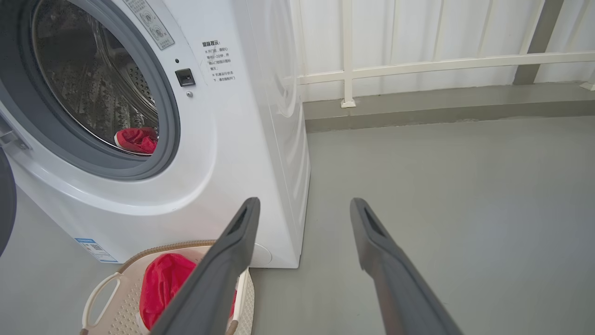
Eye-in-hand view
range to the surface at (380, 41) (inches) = 41.9
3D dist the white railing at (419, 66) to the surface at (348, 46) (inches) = 14.0
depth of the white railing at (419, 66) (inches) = 41.6
